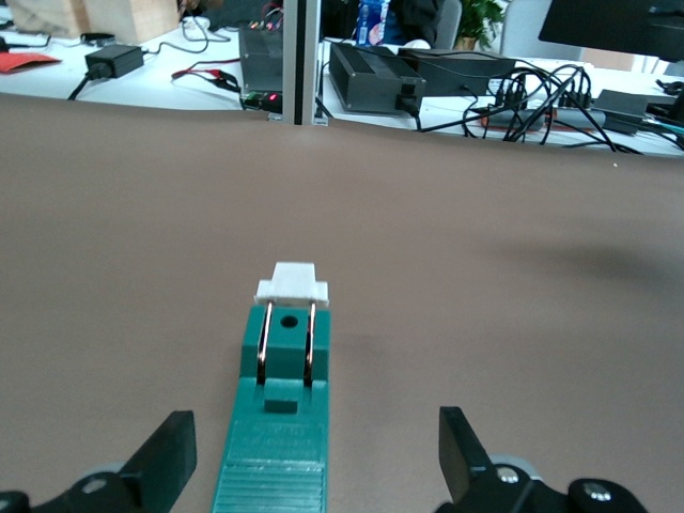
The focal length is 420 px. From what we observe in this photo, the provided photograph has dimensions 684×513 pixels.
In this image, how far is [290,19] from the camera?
17.83 inches

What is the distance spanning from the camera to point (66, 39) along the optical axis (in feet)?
2.72

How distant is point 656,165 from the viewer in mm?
566

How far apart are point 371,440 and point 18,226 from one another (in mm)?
311

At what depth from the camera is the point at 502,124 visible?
63.4 cm

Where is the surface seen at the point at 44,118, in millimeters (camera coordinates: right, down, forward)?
(-358, -170, 489)

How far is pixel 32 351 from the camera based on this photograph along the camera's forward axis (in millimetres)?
229

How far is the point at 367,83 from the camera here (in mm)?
600

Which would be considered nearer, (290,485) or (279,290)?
(290,485)

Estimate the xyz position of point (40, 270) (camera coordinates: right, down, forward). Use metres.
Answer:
(-0.209, 0.007, 0.281)

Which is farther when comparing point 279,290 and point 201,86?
point 201,86

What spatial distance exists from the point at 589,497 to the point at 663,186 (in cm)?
55.2

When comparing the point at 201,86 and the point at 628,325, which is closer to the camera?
the point at 628,325

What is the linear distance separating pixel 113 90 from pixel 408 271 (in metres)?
0.54

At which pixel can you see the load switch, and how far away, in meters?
(281, 418), 0.177 meters

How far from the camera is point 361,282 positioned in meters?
0.30

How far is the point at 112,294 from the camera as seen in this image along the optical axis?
0.27 metres

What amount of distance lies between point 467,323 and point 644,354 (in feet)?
0.39
